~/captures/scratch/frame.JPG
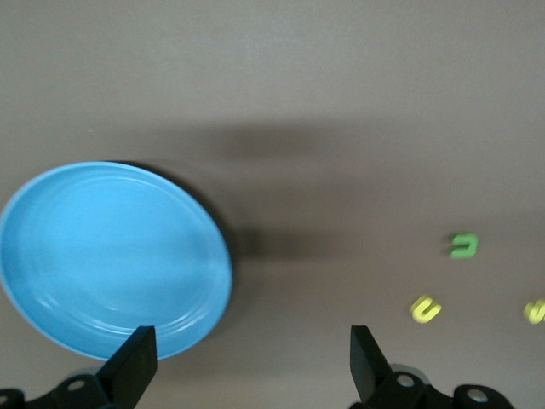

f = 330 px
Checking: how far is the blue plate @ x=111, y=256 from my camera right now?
303 mm.
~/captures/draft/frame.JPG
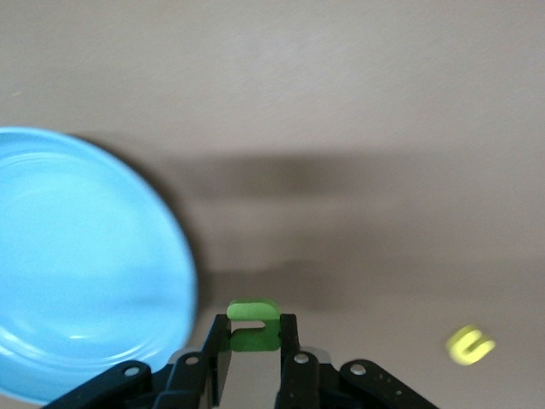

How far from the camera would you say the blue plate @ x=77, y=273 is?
233 mm.
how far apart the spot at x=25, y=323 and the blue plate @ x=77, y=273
60 mm.
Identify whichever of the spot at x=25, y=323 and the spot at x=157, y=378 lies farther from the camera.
The spot at x=25, y=323.
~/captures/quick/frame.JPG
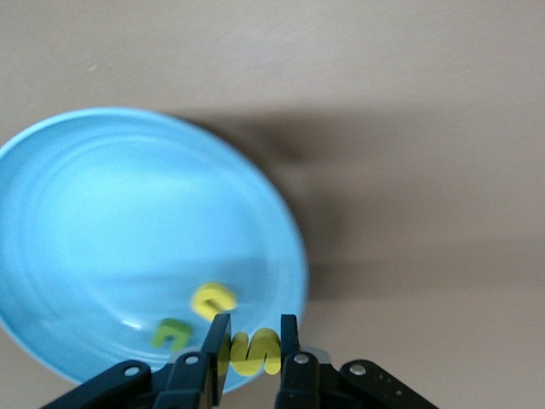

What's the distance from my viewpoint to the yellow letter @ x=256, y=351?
145 mm.
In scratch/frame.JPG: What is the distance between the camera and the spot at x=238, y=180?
289 mm.
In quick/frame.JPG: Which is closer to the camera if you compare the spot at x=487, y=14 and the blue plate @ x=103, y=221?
The spot at x=487, y=14.
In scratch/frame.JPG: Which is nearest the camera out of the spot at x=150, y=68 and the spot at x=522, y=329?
The spot at x=150, y=68.
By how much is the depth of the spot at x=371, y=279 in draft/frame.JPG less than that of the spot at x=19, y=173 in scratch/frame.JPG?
46 mm.
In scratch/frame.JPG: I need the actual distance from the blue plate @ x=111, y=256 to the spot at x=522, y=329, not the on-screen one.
432 mm.
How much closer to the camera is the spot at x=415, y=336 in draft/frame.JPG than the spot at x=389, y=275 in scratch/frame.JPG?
82 mm.
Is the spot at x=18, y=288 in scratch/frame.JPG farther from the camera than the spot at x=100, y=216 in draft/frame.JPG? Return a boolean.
True
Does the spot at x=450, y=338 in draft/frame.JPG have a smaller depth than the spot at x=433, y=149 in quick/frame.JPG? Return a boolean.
False
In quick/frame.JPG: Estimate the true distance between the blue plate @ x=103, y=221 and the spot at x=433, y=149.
201 mm.
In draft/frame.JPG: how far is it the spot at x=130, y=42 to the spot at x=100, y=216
113 mm.
